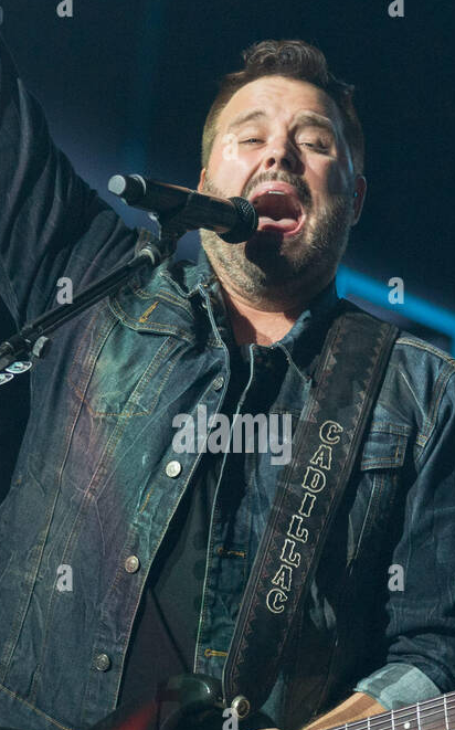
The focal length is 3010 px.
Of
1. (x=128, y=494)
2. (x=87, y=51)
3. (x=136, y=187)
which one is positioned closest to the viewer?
(x=136, y=187)

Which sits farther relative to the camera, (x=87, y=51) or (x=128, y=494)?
(x=87, y=51)

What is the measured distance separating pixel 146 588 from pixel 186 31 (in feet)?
5.30

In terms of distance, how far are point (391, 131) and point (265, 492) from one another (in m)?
1.04

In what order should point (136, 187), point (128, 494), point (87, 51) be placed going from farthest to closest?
point (87, 51), point (128, 494), point (136, 187)

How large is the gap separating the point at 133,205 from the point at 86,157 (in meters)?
1.75

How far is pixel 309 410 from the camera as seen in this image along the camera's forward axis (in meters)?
5.58

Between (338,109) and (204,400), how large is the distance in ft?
2.41

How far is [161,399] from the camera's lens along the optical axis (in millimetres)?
5651

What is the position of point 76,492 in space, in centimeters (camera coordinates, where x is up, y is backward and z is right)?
(-24, -561, -28)

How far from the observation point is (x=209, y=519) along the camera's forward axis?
17.8 feet

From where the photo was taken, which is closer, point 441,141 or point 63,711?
point 63,711

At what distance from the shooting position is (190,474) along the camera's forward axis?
5.50 metres

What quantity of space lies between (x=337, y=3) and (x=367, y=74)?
0.27 m

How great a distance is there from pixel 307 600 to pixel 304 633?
67 millimetres

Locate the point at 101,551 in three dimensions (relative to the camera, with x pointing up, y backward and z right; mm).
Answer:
(-338, -5456, -229)

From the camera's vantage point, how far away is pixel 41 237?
5.78 metres

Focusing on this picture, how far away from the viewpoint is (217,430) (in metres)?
5.59

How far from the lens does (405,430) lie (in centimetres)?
548

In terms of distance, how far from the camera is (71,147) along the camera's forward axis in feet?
21.0

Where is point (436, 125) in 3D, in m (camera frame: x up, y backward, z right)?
(0.50, -6.29, 0.44)

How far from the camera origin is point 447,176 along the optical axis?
20.5 feet
